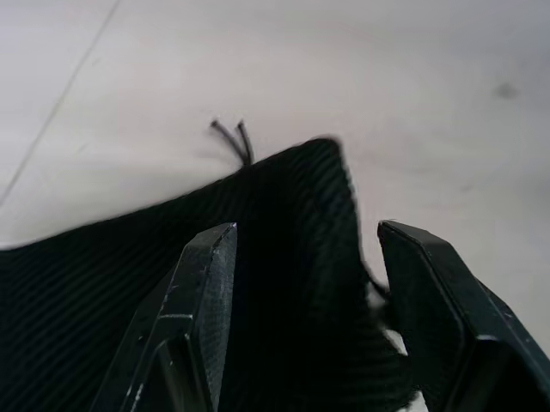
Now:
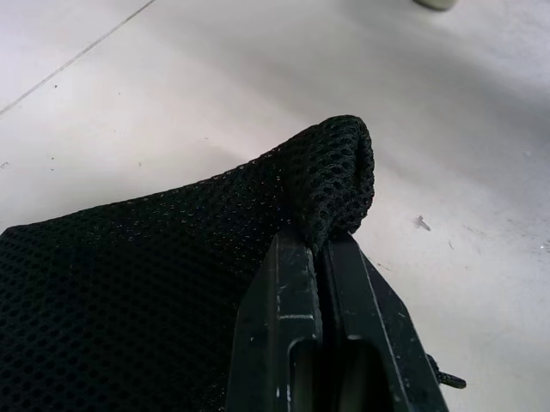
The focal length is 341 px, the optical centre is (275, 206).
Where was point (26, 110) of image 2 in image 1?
[80, 91]
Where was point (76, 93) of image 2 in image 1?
[117, 60]
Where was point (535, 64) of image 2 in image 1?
out of view
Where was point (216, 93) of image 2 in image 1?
[252, 19]
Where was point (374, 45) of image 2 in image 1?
out of view
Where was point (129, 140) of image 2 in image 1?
[183, 91]
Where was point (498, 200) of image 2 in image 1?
out of view
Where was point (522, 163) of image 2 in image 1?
out of view
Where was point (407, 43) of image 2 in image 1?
out of view
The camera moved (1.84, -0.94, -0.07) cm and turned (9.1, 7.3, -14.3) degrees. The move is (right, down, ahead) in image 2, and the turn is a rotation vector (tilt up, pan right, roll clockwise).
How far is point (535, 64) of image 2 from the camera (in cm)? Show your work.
Same point in image 1: out of view, so can't triangulate
Depth by eye ≈ 24.4 cm
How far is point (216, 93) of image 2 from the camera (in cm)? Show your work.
Same point in image 1: (252, 19)
Lens distortion: small
Corrected for the turn = (252, 19) rotated by (-9.1, -7.3, 14.3) degrees = (249, 78)
Shift in x = 249 - 216 = 33 px
Pixels from centre = 249 - 275 = -26 px
Depth = (focal length · move right - pixels from centre · move ahead) / shift = (341 · 1.84 - (-26) · (-0.07)) / 33 = (627.44 - 1.82) / 33 = 625.62 / 33 = 19.0 cm
